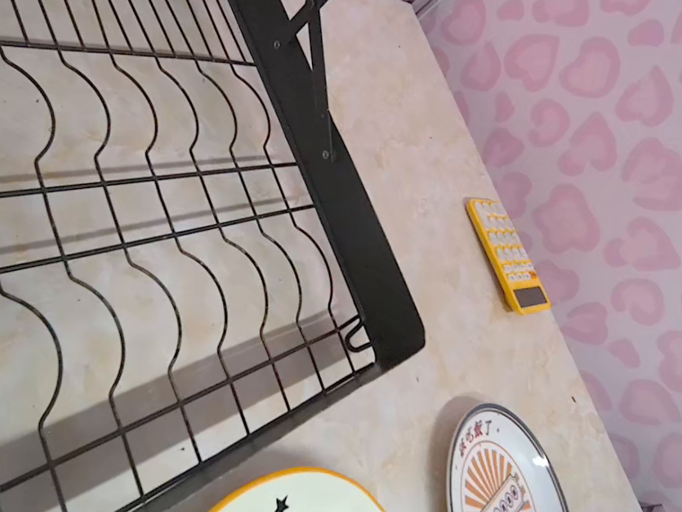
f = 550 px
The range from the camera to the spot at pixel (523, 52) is seventy-eight centimetres.
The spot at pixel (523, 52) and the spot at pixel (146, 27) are fifty-six centimetres apart.
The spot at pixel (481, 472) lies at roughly forty-nine centimetres from the camera.
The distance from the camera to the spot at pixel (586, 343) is seventy-eight centimetres.
